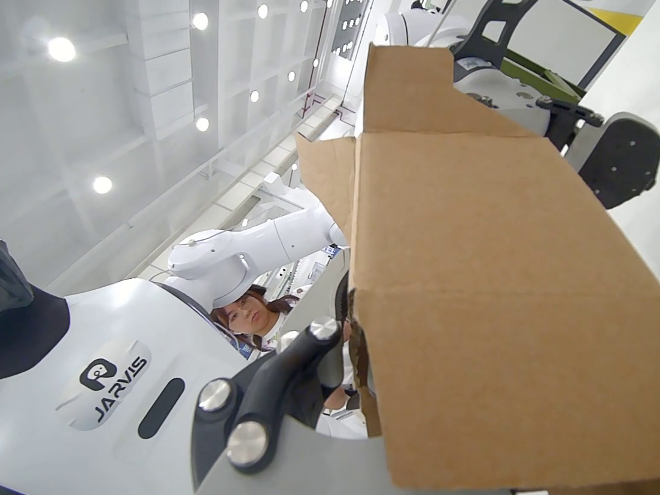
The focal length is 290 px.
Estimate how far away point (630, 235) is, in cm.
27.5
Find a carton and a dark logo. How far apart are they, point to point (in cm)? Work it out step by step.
Carton: at (497, 287), depth ≈ 7.0 cm
Dark logo: at (101, 368), depth ≈ 29.1 cm
Difference in the image plane ≈ 35.4 cm
Depth difference = 29.1 - 7.0 = 22.1 cm
Total distance = √(difference in the image plane² + depth difference²) = √(35.4² + 22.1²) = 41.7 cm
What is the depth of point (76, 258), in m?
3.689
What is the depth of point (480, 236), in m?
0.082
